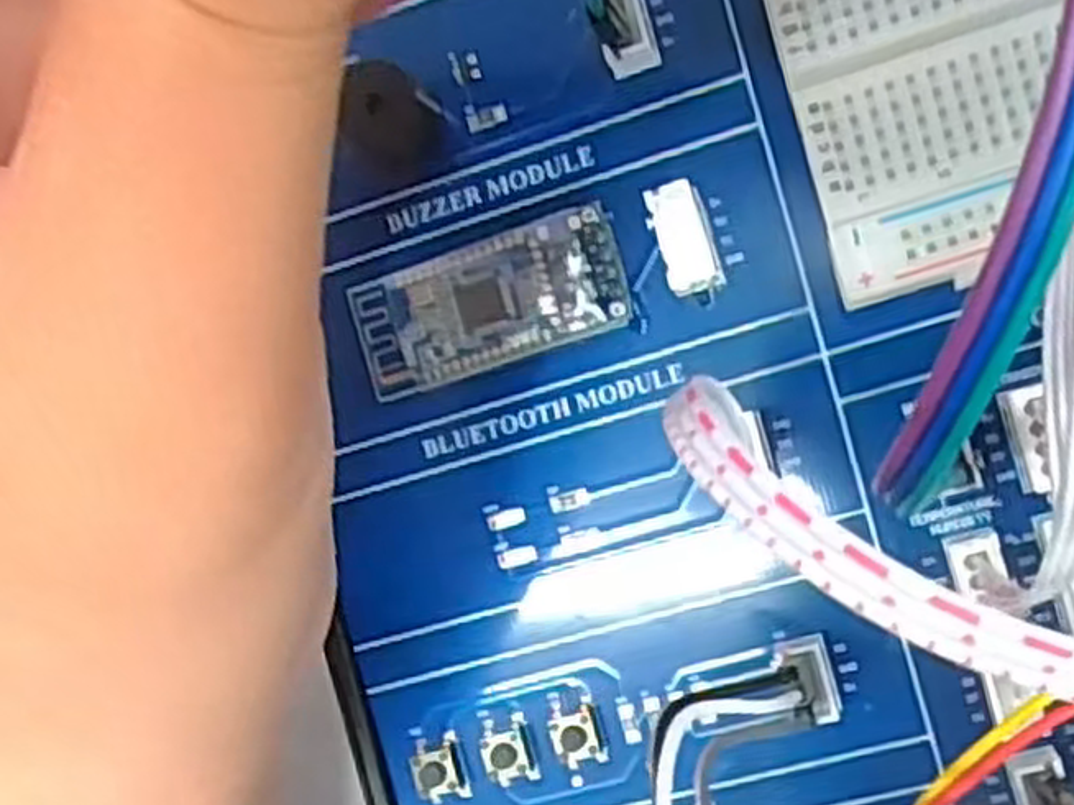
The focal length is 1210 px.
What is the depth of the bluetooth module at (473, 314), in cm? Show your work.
Edge pixels: (360, 345), (623, 259)
True size ≈ 3.7 cm
Apparent size = sqrt((623 - 360)^2 + (345 - 259)^2) = 277 px
Distance from the camera = focal length * true size / apparent size = 1210 * 3.7 / 277 = 16.2 cm
